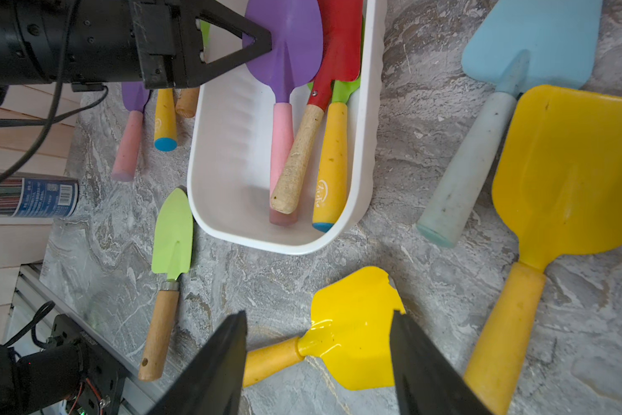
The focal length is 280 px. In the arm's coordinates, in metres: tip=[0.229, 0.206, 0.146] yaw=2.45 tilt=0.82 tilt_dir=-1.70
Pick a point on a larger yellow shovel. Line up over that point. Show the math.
Larger yellow shovel: at (586, 168)
Going straight down, the gripper lands at: (412, 276)
Error right in the picture ≈ 0.106 m
Error up in the picture ≈ 0.065 m
Picture right, in the arm's axes = (cos(yaw), sin(yaw)) = (cos(2.45), sin(2.45)) = (-0.770, 0.638)
Picture up, in the arm's axes = (-sin(yaw), cos(yaw)) = (-0.638, -0.770)
Move = error right × picture right + error up × picture up = 0.106 × (-0.770, 0.638) + 0.065 × (-0.638, -0.770) = (-0.123, 0.018) m
New position = tip + move = (0.229, 0.206) + (-0.123, 0.018) = (0.106, 0.224) m
Length of the move = √((-0.123)² + 0.018²) = 0.124 m
Lined up already (within 0.02 m)? 0.124 ≥ 0.02, so no
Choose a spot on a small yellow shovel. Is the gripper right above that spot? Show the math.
Small yellow shovel: at (352, 330)
Going straight down, the gripper lands at: (412, 276)
Error right in the picture ≈ -0.047 m
Error up in the picture ≈ -0.040 m
Picture right, in the arm's axes = (cos(yaw), sin(yaw)) = (cos(2.45), sin(2.45)) = (-0.770, 0.638)
Picture up, in the arm's axes = (-sin(yaw), cos(yaw)) = (-0.638, -0.770)
Move = error right × picture right + error up × picture up = -0.047 × (-0.770, 0.638) + (-0.040) × (-0.638, -0.770) = (0.062, 0.001) m
New position = tip + move = (0.229, 0.206) + (0.062, 0.001) = (0.291, 0.207) m
Length of the move = √(0.062² + 0.001²) = 0.062 m
Lined up (within 0.02 m)? 0.062 ≥ 0.02, so no
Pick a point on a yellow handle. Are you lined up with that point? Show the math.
Yellow handle: at (335, 164)
Going straight down, the gripper lands at: (412, 276)
Error right in the picture ≈ -0.049 m
Error up in the picture ≈ 0.079 m
Picture right, in the arm's axes = (cos(yaw), sin(yaw)) = (cos(2.45), sin(2.45)) = (-0.770, 0.638)
Picture up, in the arm's axes = (-sin(yaw), cos(yaw)) = (-0.638, -0.770)
Move = error right × picture right + error up × picture up = -0.049 × (-0.770, 0.638) + 0.079 × (-0.638, -0.770) = (-0.013, -0.092) m
New position = tip + move = (0.229, 0.206) + (-0.013, -0.092) = (0.216, 0.114) m
Length of the move = √((-0.013)² + (-0.092)²) = 0.093 m
Lined up (within 0.02 m)? 0.093 ≥ 0.02, so no
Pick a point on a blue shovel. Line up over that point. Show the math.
Blue shovel: at (538, 16)
Going straight down, the gripper lands at: (412, 276)
Error right in the picture ≈ 0.095 m
Error up in the picture ≈ 0.164 m
Picture right, in the arm's axes = (cos(yaw), sin(yaw)) = (cos(2.45), sin(2.45)) = (-0.770, 0.638)
Picture up, in the arm's axes = (-sin(yaw), cos(yaw)) = (-0.638, -0.770)
Move = error right × picture right + error up × picture up = 0.095 × (-0.770, 0.638) + 0.164 × (-0.638, -0.770) = (-0.178, -0.066) m
New position = tip + move = (0.229, 0.206) + (-0.178, -0.066) = (0.051, 0.140) m
Length of the move = √((-0.178)² + (-0.066)²) = 0.190 m
Lined up already (within 0.02 m)? 0.190 ≥ 0.02, so no
